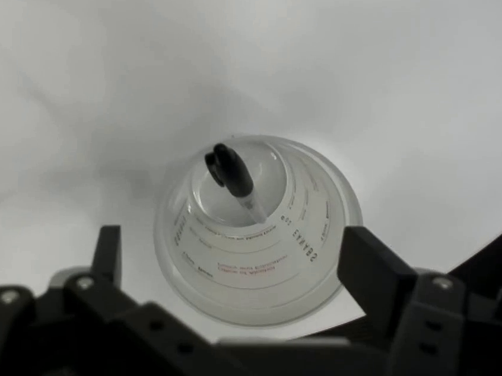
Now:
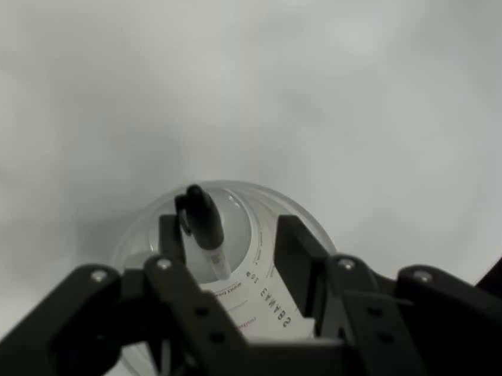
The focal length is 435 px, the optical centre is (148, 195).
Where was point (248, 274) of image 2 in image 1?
[282, 217]
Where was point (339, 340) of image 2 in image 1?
on the gripper
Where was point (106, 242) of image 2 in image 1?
[154, 186]
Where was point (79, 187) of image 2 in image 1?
[131, 135]
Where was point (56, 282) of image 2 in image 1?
[109, 219]
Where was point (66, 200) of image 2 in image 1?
[119, 147]
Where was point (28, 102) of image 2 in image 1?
[87, 56]
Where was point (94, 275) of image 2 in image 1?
on the gripper
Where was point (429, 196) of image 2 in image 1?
[466, 153]
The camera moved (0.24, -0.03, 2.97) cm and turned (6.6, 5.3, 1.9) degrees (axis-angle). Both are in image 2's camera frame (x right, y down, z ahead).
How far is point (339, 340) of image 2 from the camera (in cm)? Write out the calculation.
In image 1: it moves with the camera, so can't triangulate
Estimated depth: about 9.8 cm
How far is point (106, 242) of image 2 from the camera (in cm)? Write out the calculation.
In image 1: (154, 186)
Lens distortion: small
With the camera's turn undone = (154, 186) rotated by (-6.6, -5.3, -1.9) degrees = (114, 237)
Shift in x = 114 - 106 = 8 px, too small to triangulate
Estimated depth: about 27.8 cm
